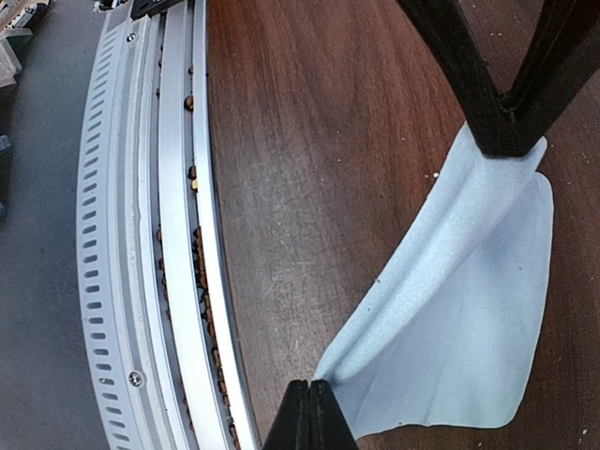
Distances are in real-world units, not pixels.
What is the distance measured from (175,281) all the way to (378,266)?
0.378 feet

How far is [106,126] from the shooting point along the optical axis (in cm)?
21.2

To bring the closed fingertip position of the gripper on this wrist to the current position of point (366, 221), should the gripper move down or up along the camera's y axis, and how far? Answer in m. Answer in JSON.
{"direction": "up", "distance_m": 0.055}

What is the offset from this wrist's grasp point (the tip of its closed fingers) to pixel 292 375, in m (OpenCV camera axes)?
(-0.008, 0.024, 0.059)

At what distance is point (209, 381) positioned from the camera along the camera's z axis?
16.0 centimetres

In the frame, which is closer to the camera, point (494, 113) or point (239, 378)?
point (494, 113)

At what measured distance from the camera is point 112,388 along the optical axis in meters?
0.173

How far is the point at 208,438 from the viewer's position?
0.506 feet

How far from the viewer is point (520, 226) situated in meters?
0.135

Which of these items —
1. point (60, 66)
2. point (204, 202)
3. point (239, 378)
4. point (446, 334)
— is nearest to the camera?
point (446, 334)

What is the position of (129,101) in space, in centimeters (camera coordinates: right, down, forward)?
(-13.6, -9.4, 21.0)

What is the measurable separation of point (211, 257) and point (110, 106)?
0.532 feet

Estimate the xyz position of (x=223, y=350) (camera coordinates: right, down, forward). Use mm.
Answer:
(-44, 70, 162)

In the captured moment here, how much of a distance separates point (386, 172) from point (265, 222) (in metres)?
0.068

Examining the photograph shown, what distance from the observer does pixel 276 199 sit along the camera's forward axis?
169 millimetres

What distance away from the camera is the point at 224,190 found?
0.584 ft

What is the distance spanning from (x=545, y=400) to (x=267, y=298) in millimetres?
161

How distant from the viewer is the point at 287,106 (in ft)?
0.581

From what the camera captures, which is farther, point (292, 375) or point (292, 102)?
point (292, 102)

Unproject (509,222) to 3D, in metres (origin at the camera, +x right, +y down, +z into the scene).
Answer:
(0.102, 0.000, 0.136)

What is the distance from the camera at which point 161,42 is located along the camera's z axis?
0.724ft

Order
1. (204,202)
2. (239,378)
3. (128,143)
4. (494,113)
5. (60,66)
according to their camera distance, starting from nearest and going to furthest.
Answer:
(494,113) < (239,378) < (204,202) < (128,143) < (60,66)

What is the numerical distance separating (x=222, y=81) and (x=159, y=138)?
0.057m

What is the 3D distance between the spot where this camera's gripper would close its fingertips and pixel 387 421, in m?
0.072

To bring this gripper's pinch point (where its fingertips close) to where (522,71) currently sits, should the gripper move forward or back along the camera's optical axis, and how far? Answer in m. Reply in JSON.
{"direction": "back", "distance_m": 0.027}

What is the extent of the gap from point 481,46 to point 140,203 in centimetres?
24.0

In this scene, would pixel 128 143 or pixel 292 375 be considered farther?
pixel 128 143
